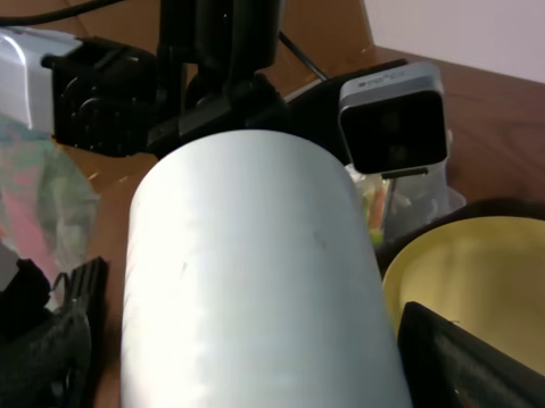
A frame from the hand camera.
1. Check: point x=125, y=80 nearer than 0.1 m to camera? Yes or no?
no
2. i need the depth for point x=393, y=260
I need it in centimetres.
roughly 41.2 cm
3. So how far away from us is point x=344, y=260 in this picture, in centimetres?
roughly 8.4 cm
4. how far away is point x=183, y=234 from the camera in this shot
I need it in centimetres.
roughly 8.3 cm
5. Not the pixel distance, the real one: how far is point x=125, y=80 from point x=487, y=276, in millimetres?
roughly 351 mm
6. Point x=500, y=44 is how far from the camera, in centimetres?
roughly 59.0 cm
